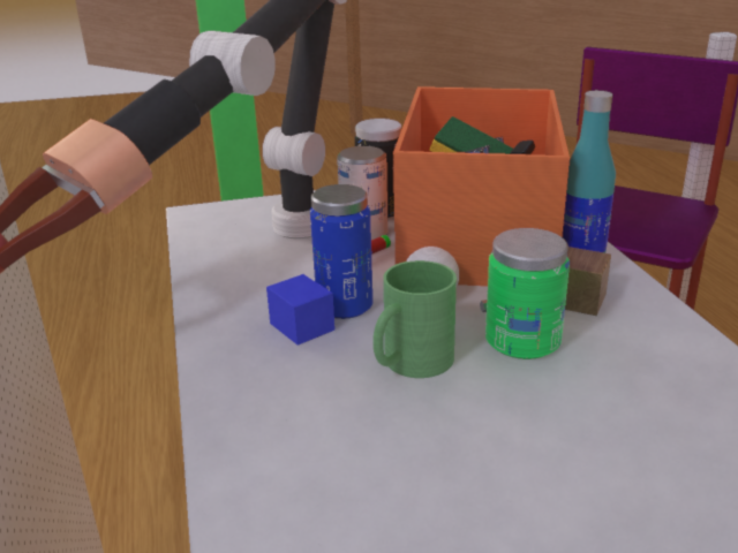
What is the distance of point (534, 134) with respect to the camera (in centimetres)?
115.4

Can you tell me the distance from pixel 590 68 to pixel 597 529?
1771mm

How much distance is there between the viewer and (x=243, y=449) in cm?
70.1

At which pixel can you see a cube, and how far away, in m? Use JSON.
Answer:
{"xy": [587, 280], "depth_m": 0.869}

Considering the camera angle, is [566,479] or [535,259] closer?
[566,479]

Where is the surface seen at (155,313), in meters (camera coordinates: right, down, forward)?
(-0.704, 0.123, 2.588)

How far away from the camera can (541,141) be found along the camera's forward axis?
3.796 feet

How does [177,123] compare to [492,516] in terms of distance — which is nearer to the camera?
[492,516]

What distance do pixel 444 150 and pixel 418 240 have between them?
0.143m

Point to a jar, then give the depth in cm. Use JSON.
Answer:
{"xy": [343, 247], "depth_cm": 84.7}

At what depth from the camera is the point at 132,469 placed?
1923 mm

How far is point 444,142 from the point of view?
3.277ft

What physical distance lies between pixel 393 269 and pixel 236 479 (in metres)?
0.261

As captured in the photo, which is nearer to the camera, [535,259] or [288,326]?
[535,259]

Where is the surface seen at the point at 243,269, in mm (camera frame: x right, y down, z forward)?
(-162, -10, 1015)

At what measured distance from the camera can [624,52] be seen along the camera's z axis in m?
2.075

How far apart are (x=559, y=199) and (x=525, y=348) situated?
0.196 meters

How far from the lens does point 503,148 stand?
103.1 centimetres

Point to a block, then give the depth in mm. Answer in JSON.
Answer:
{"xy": [301, 309], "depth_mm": 832}

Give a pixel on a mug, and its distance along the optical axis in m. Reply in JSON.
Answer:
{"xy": [418, 319], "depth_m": 0.755}

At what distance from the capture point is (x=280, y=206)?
110.7 cm
